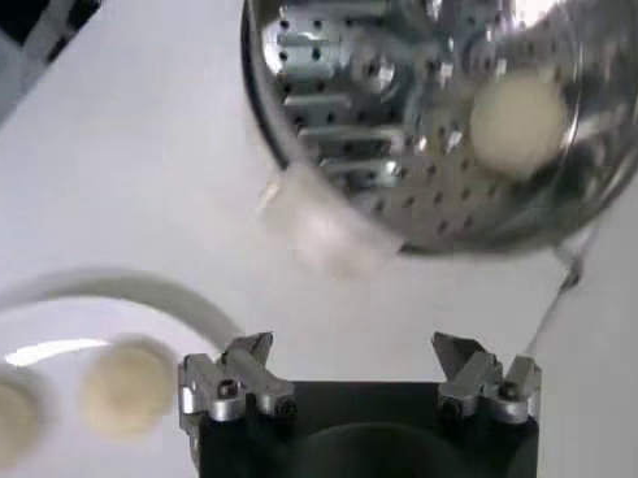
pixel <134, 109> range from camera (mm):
427
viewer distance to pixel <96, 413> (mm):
406
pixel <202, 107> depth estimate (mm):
439
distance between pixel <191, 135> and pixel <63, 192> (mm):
132
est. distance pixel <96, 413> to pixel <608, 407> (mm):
581
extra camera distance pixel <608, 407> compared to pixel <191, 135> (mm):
74
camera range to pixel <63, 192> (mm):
411
